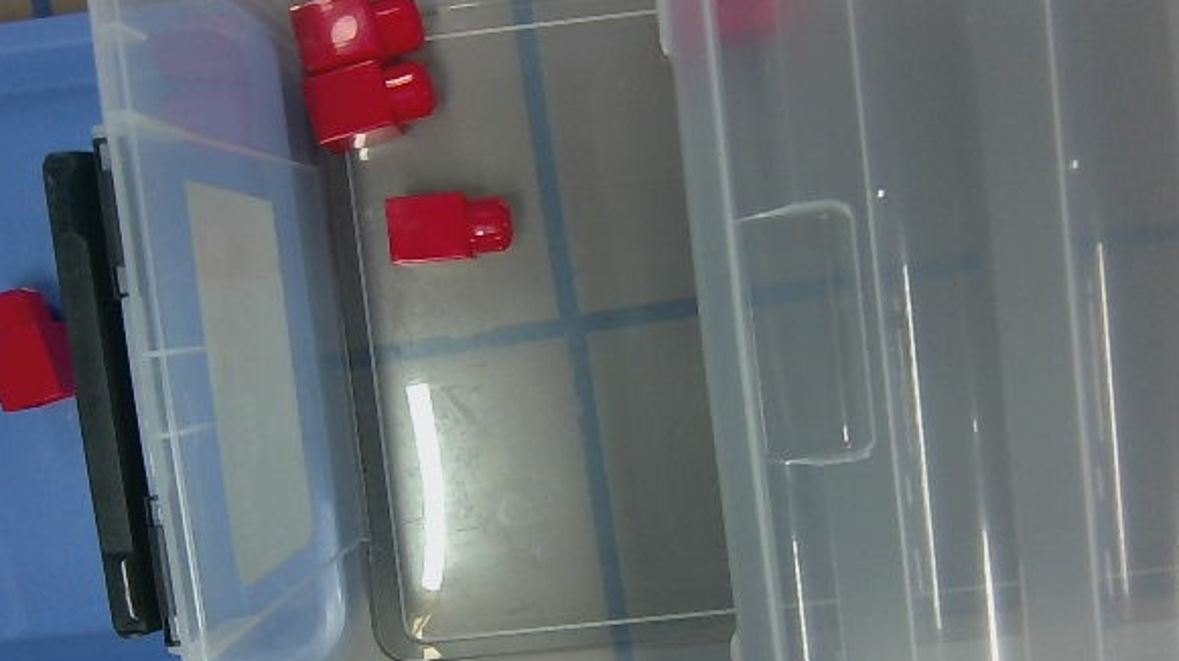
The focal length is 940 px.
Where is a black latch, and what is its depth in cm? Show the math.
Pixel: (96, 406)
Edges: (68, 152), (140, 635)
Size in pixels = sqrt((140 - 68)**2 + (635 - 152)**2) = 488 px
Real size ~ 17.4 cm
Depth = focal length * real size / size in pixels = 940 * 17.4 / 488 = 33.5 cm
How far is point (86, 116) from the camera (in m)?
0.47
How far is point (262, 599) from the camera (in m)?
0.36
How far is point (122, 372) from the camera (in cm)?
33.6
